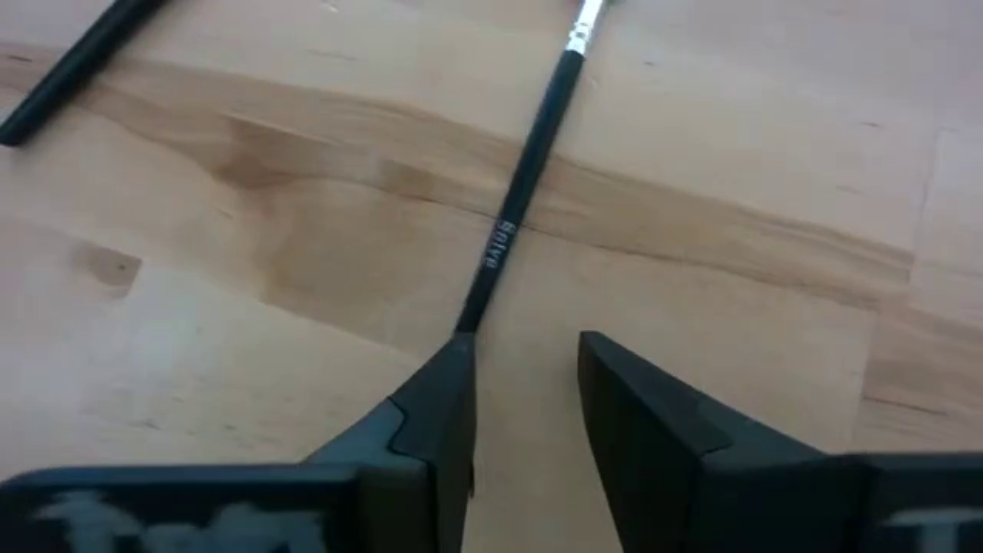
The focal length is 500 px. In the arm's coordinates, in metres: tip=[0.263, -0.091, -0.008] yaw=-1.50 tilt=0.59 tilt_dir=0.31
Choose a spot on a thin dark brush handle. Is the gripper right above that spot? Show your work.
Thin dark brush handle: pixel (59, 89)
Going straight down, the gripper lands at: (538, 358)
Gap right in the picture ≈ -0.133 m
Gap up in the picture ≈ 0.076 m
Picture right, in the arm's axes = (cos(yaw), sin(yaw)) = (cos(-1.50), sin(-1.50)) = (0.071, -0.997)
Picture up, in the arm's axes = (-sin(yaw), cos(yaw)) = (0.997, 0.071)
Move = gap right · picture right + gap up · picture up = -0.133 · (0.071, -0.997) + 0.076 · (0.997, 0.071) = (0.066, 0.138) m
Goal = tip + move = (0.263, -0.091) + (0.066, 0.138) = (0.329, 0.047) m
Length of the move = √(0.066² + 0.138²) = 0.153 m
Lined up (within 0.02 m)? 0.153 ≥ 0.02, so no
